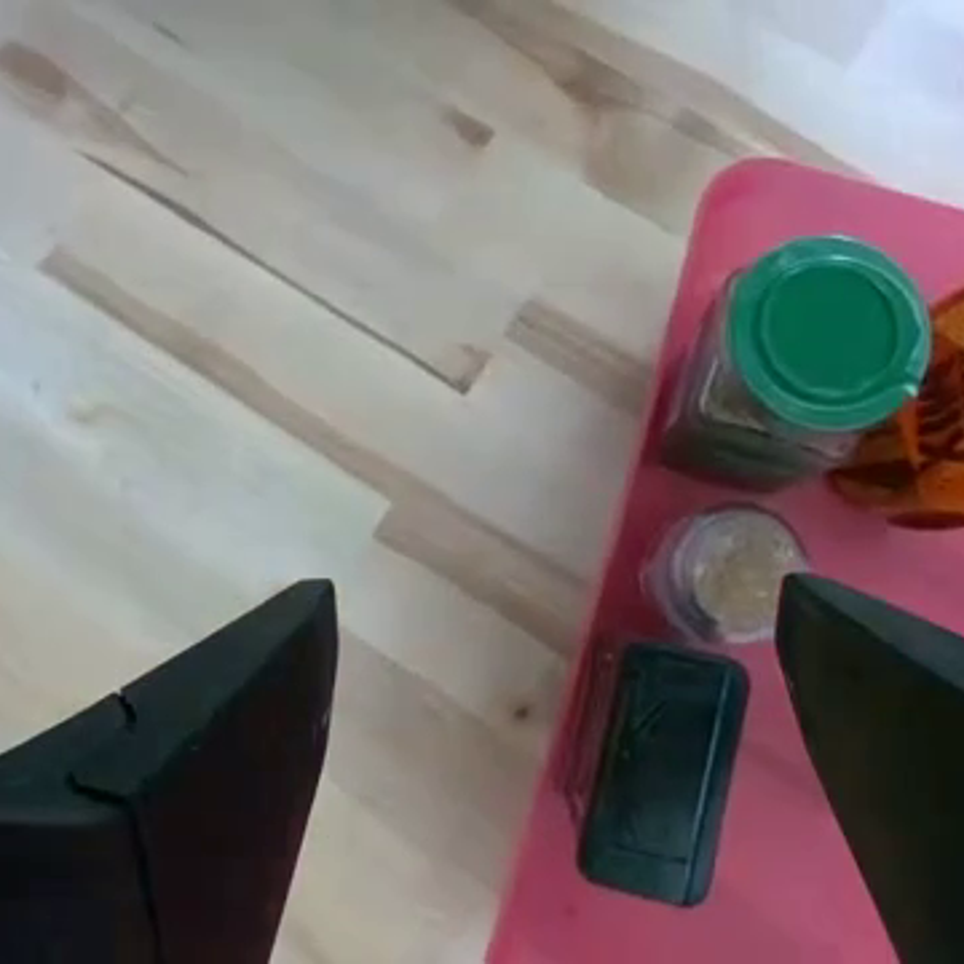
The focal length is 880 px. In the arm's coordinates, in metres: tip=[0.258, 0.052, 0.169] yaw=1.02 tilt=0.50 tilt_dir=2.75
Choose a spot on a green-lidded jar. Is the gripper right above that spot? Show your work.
Green-lidded jar: at (812, 328)
Spot straight below the gripper: (575, 606)
Offset right in the picture ≈ 0.051 m
Offset up in the picture ≈ 0.061 m
Picture right, in the arm's axes = (cos(yaw), sin(yaw)) = (cos(1.02), sin(1.02)) = (0.523, 0.852)
Picture up, in the arm's axes = (-sin(yaw), cos(yaw)) = (-0.852, 0.523)
Move = offset right · picture right + offset up · picture up = 0.051 · (0.523, 0.852) + 0.061 · (-0.852, 0.523) = (-0.025, 0.075) m
New position = tip + move = (0.258, 0.052) + (-0.025, 0.075) = (0.233, 0.127) m
Distance to move = √((-0.025)² + 0.075²) = 0.079 m
Lined up (within 0.02 m)? 0.079 ≥ 0.02, so no
